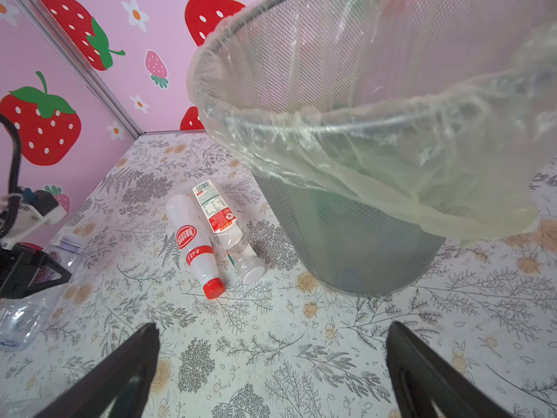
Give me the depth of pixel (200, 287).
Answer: In camera coordinates, pixel (200, 287) has a depth of 40.5 centimeters.
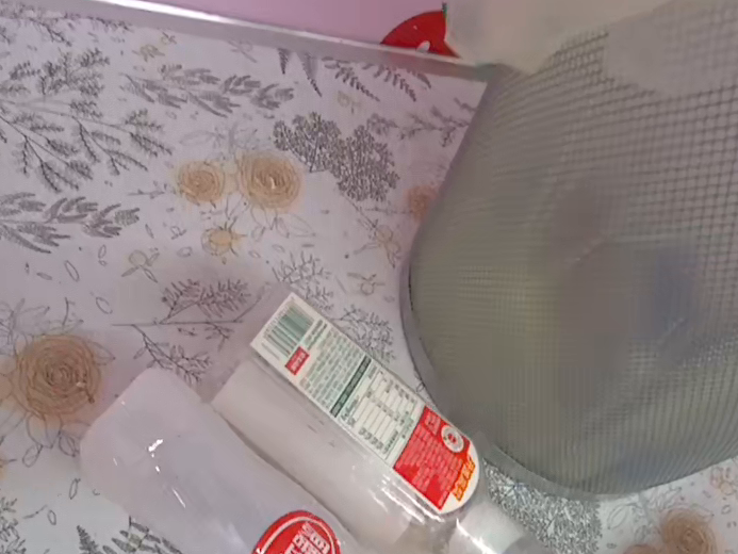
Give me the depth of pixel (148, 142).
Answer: In camera coordinates, pixel (148, 142) has a depth of 44.0 centimeters.
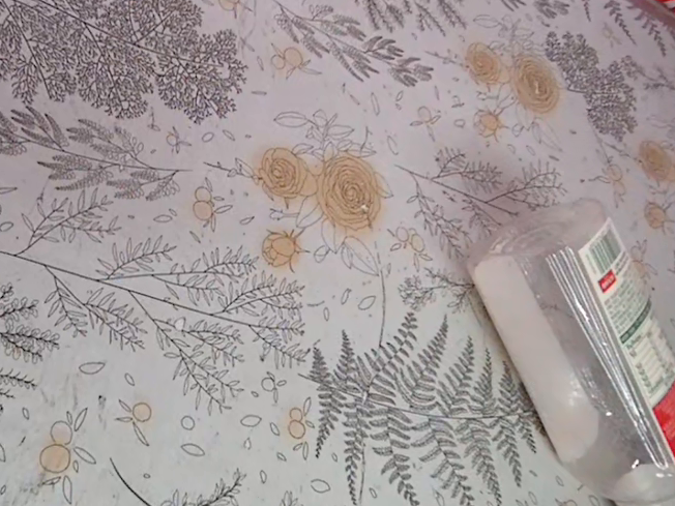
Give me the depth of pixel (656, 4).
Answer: In camera coordinates, pixel (656, 4) has a depth of 62.7 centimeters.
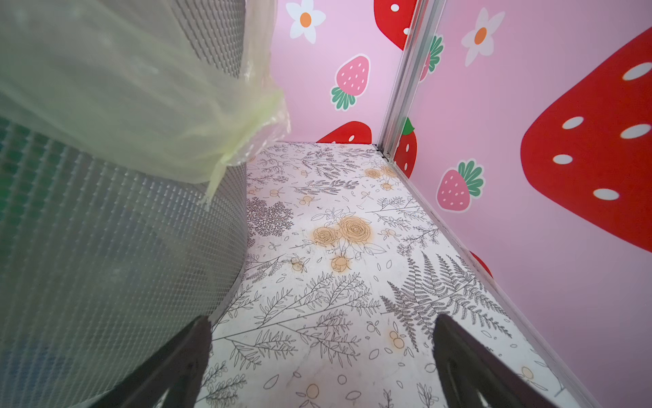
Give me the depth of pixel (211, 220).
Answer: In camera coordinates, pixel (211, 220) has a depth of 13.1 centimeters.
